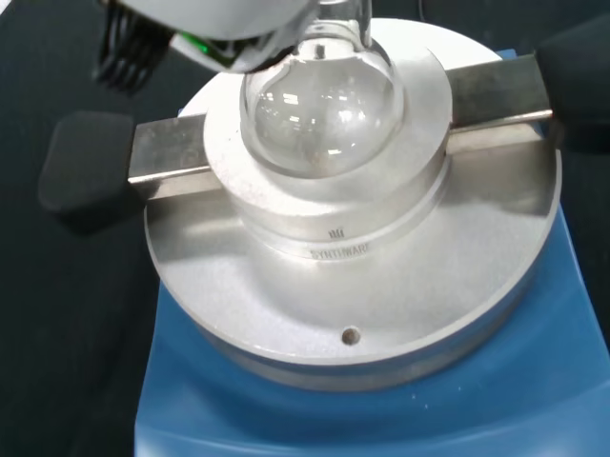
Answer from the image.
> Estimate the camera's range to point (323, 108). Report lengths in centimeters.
approx. 17.5 cm
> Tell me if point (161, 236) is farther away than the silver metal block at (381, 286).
yes
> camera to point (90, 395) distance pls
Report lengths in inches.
approx. 10.8 in
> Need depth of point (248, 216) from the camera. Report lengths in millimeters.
approx. 194 mm
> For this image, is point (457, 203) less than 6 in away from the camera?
no
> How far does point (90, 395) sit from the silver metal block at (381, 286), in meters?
approx. 0.164 m
